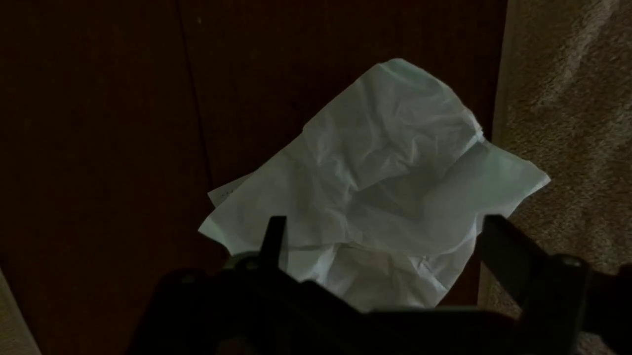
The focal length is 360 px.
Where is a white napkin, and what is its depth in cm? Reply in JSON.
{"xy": [387, 181], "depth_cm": 24.8}
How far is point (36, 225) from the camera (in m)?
0.269
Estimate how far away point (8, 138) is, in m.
0.251
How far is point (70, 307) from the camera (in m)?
0.289
